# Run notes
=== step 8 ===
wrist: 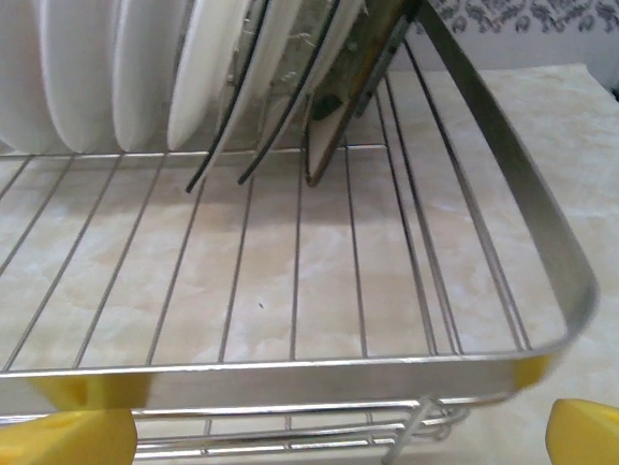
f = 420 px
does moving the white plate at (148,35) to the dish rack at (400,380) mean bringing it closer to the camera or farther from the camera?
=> closer
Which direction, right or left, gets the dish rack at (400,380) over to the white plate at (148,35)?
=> left
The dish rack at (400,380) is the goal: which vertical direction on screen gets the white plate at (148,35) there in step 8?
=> down
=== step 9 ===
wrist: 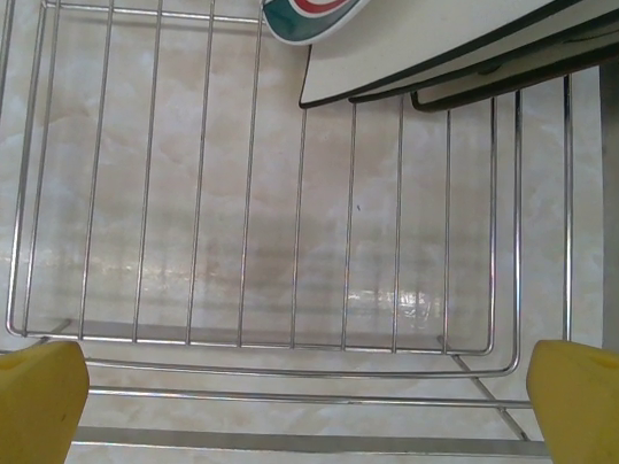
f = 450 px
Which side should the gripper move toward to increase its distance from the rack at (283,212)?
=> right
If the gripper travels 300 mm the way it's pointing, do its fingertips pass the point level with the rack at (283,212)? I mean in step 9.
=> yes
